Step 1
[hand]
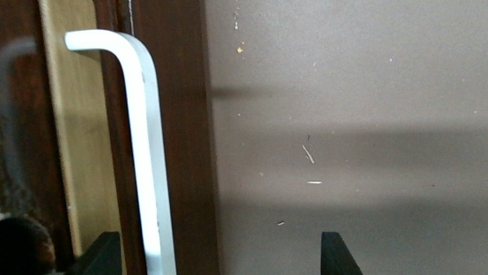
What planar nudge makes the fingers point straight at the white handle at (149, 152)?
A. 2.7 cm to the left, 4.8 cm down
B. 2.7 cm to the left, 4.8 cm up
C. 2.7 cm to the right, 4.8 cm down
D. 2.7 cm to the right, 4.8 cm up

B.

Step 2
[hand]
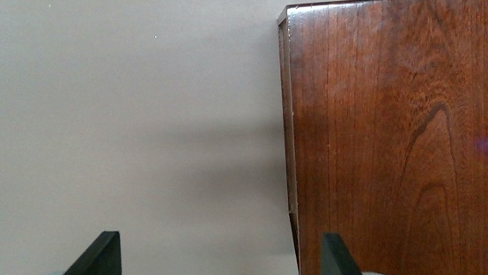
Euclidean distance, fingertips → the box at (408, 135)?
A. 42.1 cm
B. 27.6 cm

B.

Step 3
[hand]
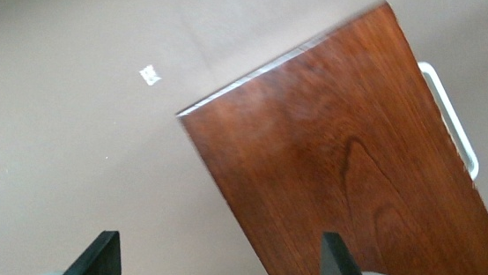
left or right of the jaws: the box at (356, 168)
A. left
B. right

B.

